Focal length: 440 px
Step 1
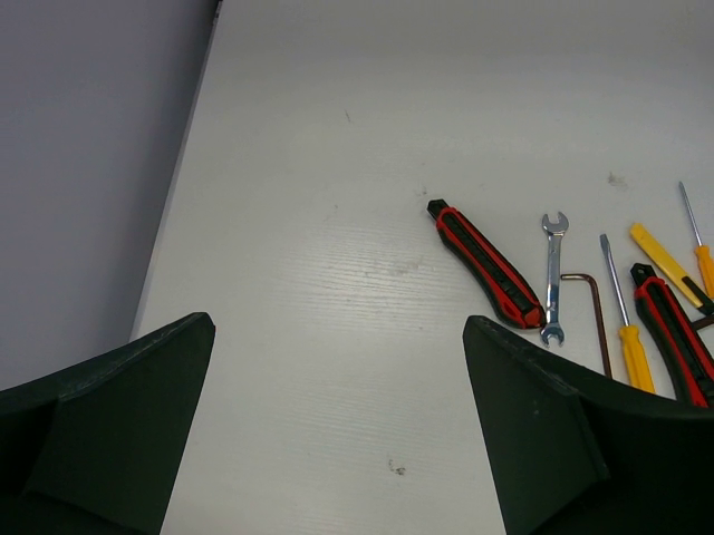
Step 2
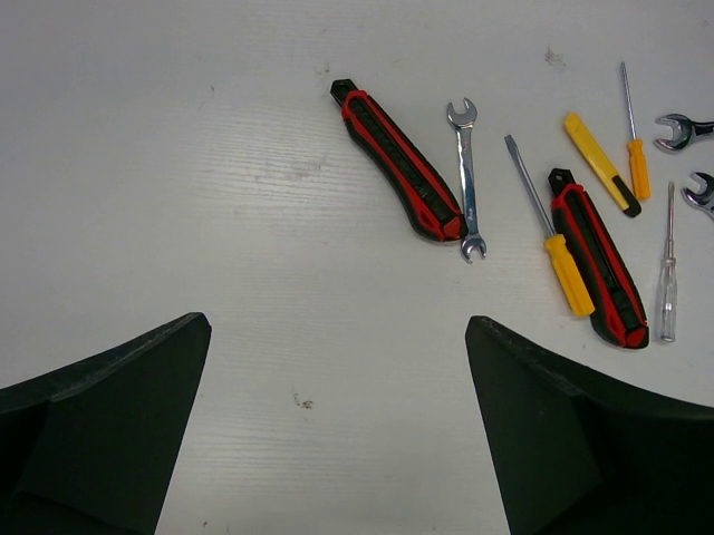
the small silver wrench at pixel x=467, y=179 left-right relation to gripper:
right
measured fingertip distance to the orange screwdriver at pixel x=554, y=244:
26.4 centimetres
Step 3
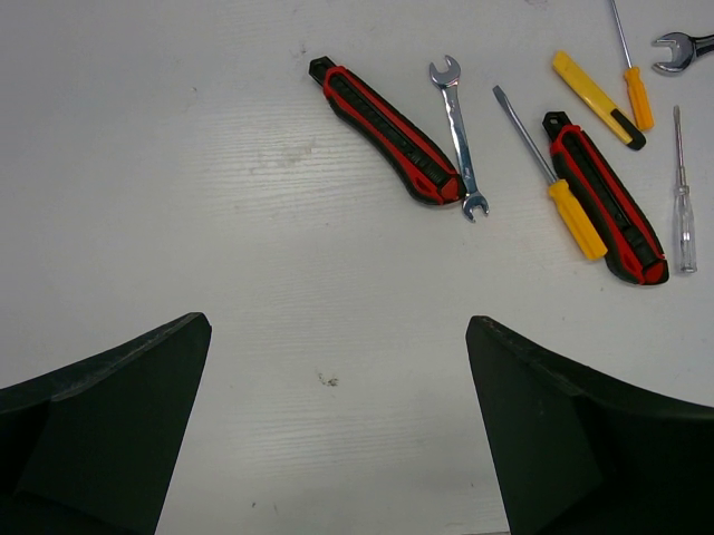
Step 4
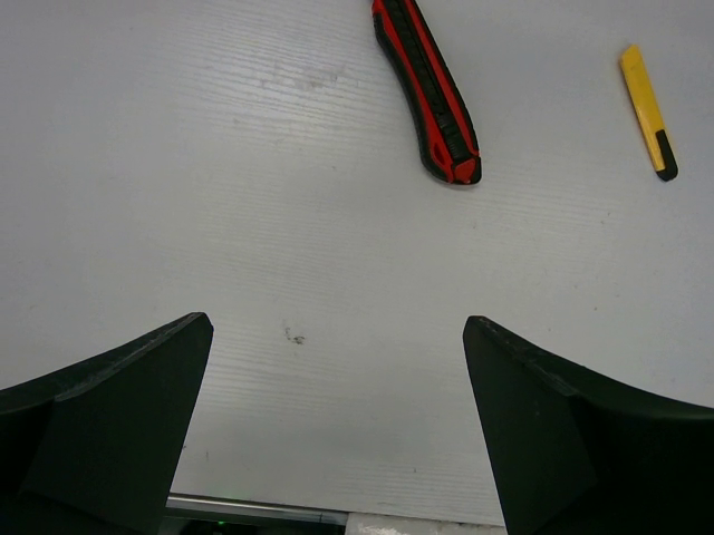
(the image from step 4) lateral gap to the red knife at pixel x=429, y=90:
right 5.7 centimetres
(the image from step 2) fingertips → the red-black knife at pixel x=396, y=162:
22.1 centimetres
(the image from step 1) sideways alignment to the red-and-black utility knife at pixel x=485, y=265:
right 13.0 centimetres
